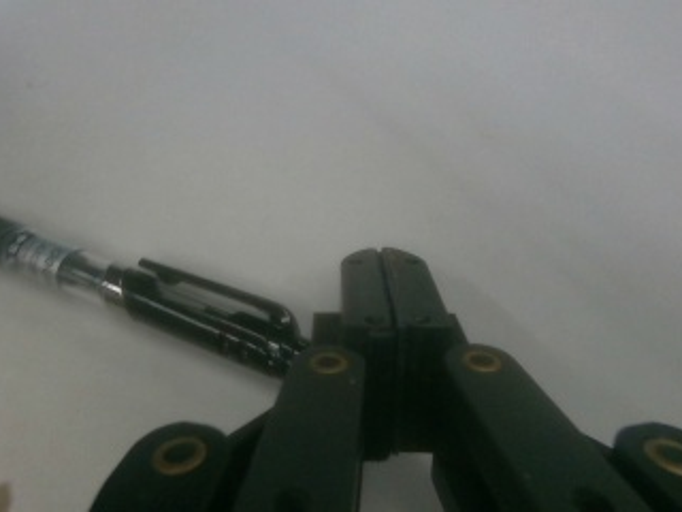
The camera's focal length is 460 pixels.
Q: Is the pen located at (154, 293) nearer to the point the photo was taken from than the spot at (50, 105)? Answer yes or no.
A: Yes
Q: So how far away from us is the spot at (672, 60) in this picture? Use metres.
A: Around 0.142 m
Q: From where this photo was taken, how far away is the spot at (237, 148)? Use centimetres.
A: Around 13.9 cm
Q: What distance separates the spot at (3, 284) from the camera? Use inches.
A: Around 4.9 in
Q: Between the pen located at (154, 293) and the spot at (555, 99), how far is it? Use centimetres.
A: Around 12.6 cm
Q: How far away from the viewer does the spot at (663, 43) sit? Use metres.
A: Around 0.145 m
